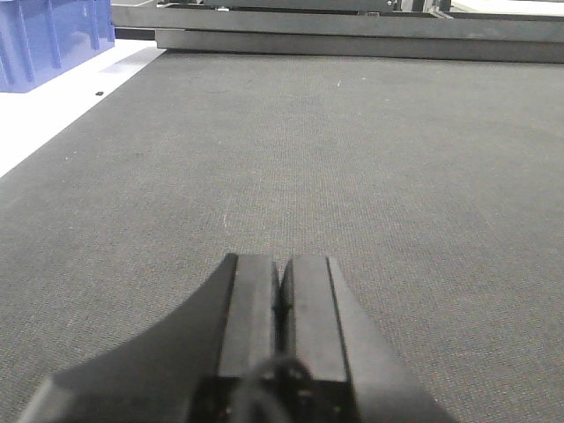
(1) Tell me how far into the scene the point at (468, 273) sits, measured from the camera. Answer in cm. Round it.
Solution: 32 centimetres.
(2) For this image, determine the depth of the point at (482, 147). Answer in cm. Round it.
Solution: 52 centimetres.
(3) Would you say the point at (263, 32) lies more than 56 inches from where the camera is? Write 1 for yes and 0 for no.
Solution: 0
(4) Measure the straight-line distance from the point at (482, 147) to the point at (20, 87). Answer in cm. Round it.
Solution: 70 centimetres.
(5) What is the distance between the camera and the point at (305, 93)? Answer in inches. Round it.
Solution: 28 inches.
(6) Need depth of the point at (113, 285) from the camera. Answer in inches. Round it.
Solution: 12 inches.
